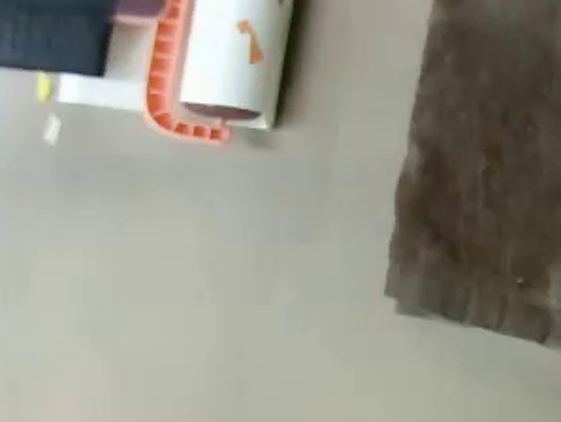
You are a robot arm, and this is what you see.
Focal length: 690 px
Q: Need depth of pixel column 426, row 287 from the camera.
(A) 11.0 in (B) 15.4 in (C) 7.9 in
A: (A) 11.0 in
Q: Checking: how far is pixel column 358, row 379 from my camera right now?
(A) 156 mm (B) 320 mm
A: (B) 320 mm
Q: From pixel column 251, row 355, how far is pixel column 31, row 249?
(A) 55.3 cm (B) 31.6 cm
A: (B) 31.6 cm
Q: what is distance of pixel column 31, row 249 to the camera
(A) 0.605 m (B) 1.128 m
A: (A) 0.605 m
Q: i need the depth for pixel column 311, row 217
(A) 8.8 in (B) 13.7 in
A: (B) 13.7 in
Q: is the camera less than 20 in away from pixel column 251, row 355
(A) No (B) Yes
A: (B) Yes
